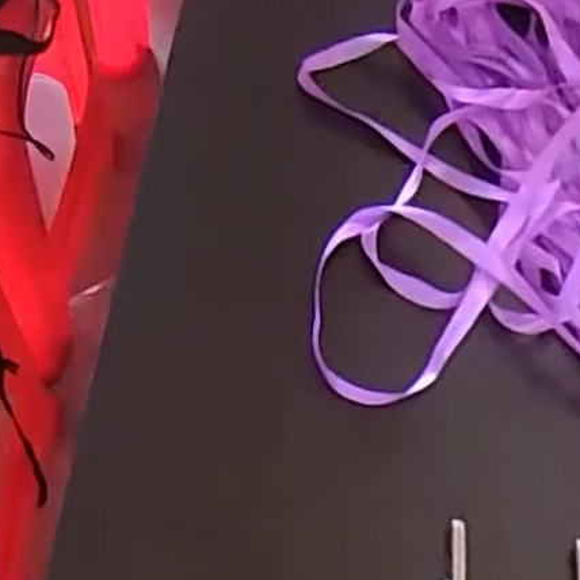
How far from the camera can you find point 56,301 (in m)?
1.169

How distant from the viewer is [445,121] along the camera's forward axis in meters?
0.497

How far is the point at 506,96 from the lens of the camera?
1.603 feet

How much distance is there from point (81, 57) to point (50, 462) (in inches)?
20.62

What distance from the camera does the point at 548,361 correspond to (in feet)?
1.520

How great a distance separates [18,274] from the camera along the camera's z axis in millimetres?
1074

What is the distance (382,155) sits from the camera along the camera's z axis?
0.502 meters

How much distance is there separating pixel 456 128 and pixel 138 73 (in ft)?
3.814

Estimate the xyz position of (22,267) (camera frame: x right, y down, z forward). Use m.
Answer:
(-0.299, -0.025, 1.079)

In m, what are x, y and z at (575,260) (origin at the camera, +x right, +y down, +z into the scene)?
(0.129, -0.014, 0.458)

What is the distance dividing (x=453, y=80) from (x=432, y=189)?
0.214 ft

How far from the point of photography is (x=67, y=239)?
3.859 feet

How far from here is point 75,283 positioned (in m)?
1.201

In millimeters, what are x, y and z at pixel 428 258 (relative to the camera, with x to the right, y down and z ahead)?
(63, -15, 454)

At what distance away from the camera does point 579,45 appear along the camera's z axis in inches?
21.28
